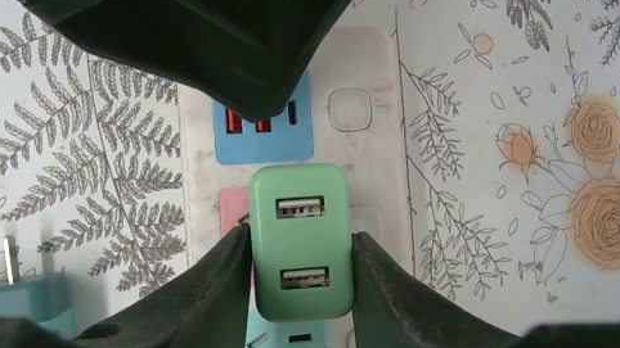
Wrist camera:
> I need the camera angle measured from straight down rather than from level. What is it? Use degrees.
9°.
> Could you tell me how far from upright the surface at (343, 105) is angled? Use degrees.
88°.
